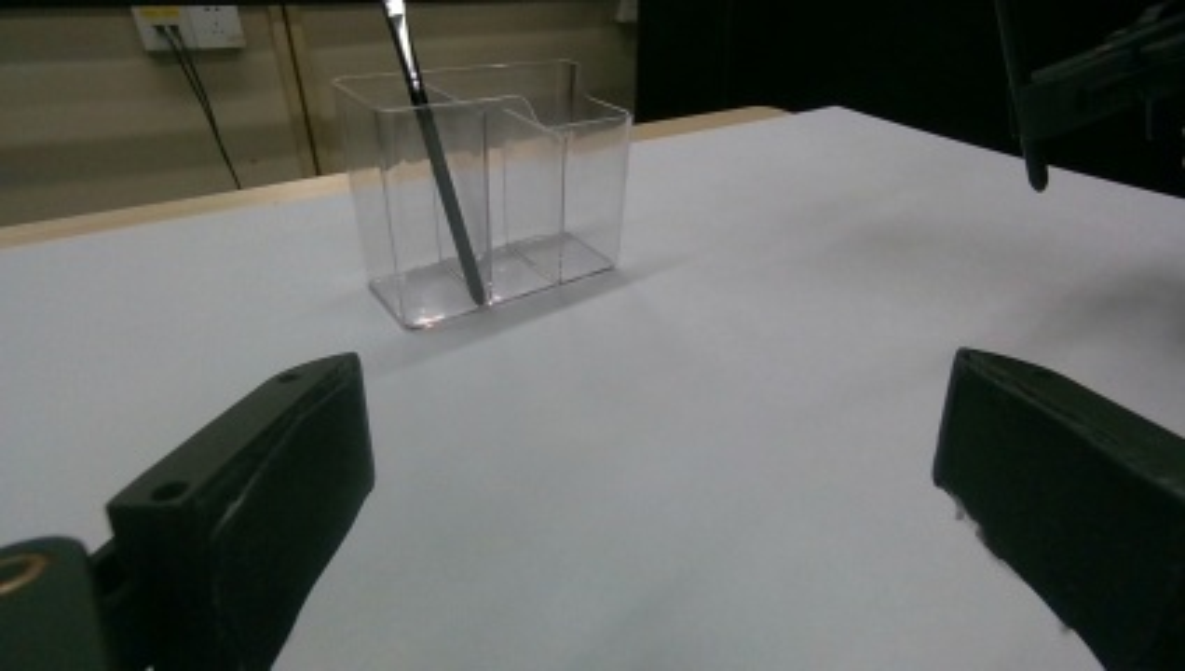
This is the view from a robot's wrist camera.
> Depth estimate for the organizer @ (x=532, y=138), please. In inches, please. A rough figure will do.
11
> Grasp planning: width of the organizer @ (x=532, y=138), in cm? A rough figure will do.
13
